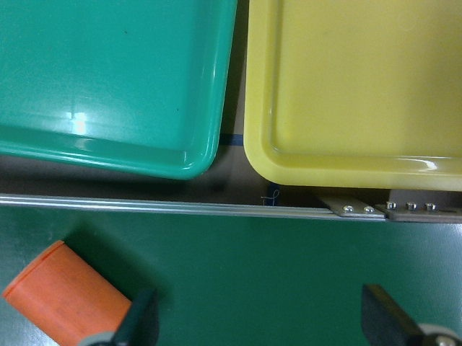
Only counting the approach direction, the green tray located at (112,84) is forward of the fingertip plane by 13.3 cm.
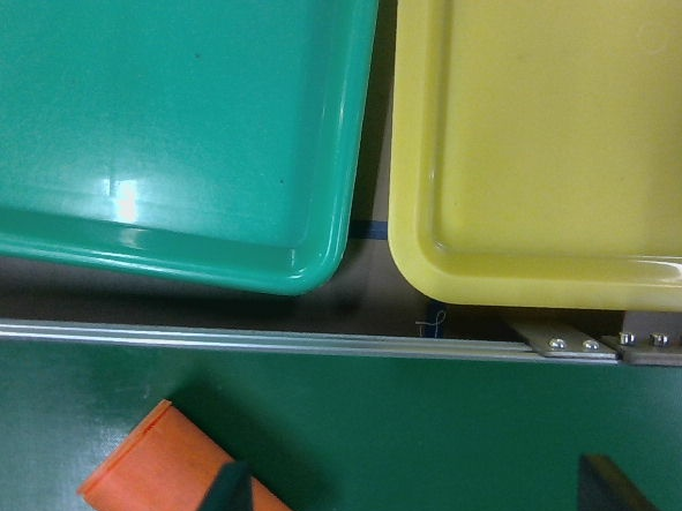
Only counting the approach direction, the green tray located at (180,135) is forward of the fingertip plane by 12.9 cm.
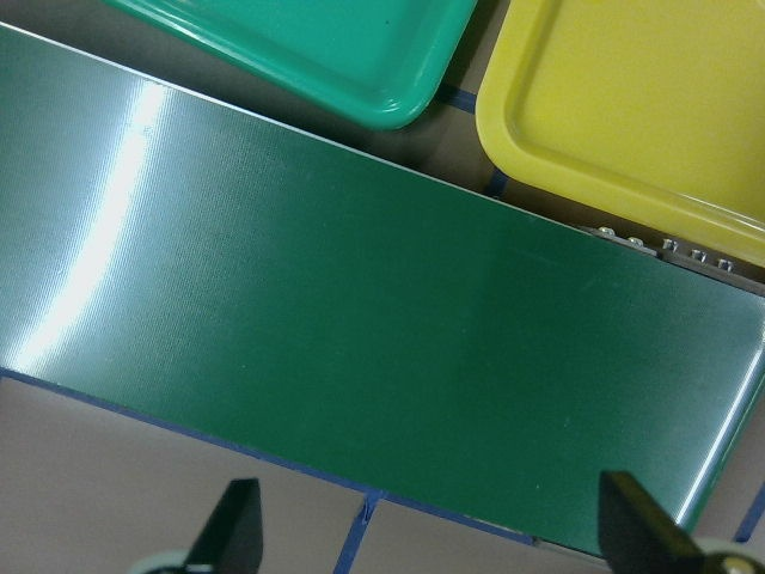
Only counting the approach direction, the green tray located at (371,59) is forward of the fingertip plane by 15.7 cm.
